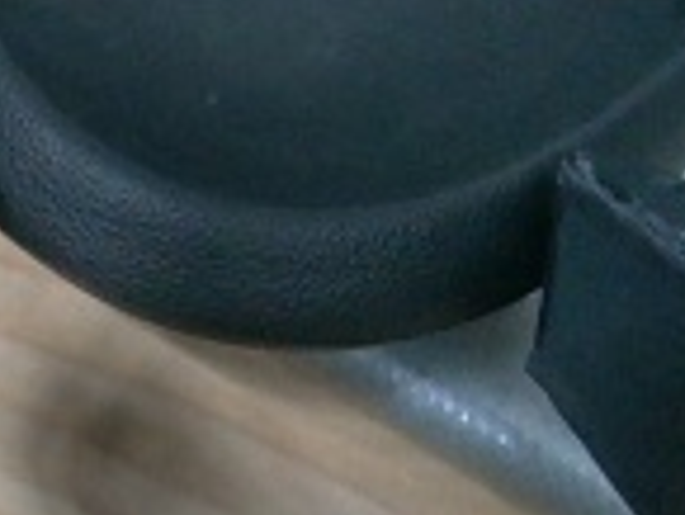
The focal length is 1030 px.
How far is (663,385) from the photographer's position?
81 millimetres

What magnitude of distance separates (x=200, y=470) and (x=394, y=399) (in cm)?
2.5

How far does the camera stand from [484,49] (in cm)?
10.5

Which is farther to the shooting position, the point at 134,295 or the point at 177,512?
the point at 177,512

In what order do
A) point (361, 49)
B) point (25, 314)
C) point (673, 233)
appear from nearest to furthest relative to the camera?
point (673, 233) < point (361, 49) < point (25, 314)

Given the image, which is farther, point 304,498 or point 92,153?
point 304,498

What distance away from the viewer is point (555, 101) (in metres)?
0.10

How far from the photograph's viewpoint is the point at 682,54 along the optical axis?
102 mm

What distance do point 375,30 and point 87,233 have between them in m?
0.04

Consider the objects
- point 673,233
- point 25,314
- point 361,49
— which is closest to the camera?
point 673,233

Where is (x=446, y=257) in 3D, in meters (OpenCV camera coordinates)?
(0.008, 0.000, 0.090)

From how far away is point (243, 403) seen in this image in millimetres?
128

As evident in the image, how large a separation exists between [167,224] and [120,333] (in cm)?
4.6

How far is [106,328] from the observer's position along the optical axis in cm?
12.8

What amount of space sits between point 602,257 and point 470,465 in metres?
0.05

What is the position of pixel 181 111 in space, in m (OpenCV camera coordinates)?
(-0.015, -0.014, 0.096)

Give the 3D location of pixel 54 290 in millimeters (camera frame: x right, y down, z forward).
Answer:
(-37, 4, 129)

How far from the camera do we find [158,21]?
0.342 ft

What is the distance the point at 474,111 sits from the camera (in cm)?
9.9

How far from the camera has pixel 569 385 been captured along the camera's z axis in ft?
0.30

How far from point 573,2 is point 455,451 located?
2.14 inches

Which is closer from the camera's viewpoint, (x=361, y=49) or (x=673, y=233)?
(x=673, y=233)
